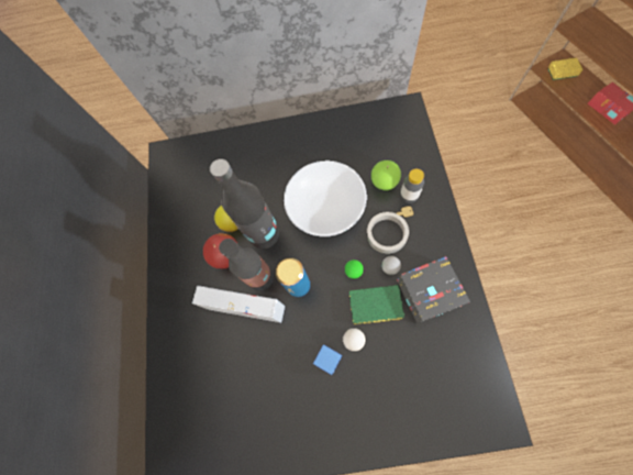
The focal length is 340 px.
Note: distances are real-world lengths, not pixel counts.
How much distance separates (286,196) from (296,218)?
5.6 cm

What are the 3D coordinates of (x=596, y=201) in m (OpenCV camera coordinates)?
(1.196, -0.153, 1.472)

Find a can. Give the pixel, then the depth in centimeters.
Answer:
(292, 277), 64.6 centimeters

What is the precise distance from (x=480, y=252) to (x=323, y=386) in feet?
3.387

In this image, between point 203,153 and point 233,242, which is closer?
point 233,242

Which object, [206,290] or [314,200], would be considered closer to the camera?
[206,290]

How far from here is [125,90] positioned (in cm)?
191.7

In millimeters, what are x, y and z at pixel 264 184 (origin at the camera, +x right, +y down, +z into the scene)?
(-132, -135, 872)

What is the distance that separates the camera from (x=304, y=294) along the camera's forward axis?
2.500ft

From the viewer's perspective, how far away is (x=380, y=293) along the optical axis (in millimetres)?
731

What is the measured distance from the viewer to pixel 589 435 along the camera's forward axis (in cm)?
119.1

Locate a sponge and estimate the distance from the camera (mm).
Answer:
[376, 305], 723 mm

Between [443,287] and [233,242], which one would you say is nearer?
[233,242]

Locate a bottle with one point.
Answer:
(412, 186)

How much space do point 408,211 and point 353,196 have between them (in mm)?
134

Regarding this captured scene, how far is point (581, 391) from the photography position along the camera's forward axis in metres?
1.239

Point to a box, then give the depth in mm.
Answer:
(432, 289), 694 mm

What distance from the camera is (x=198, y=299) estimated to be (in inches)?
27.28

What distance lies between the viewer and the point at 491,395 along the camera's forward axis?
2.195ft

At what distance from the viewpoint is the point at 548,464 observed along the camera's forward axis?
46.21 inches

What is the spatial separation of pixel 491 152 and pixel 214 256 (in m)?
1.404
